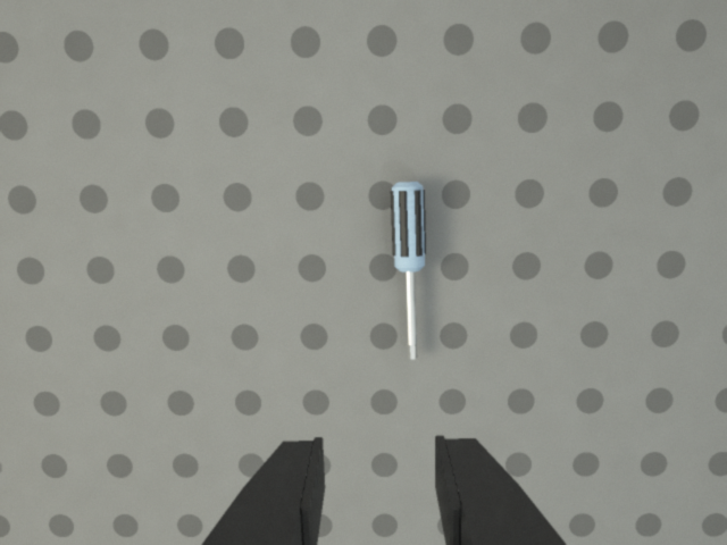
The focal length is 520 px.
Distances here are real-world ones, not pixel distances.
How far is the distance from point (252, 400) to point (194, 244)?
0.113 metres

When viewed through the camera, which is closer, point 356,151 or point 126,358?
point 356,151

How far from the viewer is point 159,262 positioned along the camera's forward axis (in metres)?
0.342

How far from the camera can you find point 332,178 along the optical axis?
332mm

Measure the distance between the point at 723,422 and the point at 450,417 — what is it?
0.610 feet

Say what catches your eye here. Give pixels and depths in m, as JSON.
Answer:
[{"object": "screwdriver", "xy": [409, 245], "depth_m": 0.318}]

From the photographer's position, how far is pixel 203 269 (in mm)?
343

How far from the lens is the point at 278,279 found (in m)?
0.343

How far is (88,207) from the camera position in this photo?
337 mm

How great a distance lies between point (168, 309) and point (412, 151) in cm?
19.1

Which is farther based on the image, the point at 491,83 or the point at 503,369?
the point at 503,369

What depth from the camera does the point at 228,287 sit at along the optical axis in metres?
0.344

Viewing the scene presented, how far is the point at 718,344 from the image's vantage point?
34.6 cm

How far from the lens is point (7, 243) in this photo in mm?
342

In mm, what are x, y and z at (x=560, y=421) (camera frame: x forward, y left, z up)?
(357, -135, -102)

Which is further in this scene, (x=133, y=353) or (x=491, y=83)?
(x=133, y=353)

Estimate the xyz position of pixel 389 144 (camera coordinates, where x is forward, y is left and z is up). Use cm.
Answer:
(32.7, -1.6, 8.1)

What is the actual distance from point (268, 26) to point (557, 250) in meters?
0.229
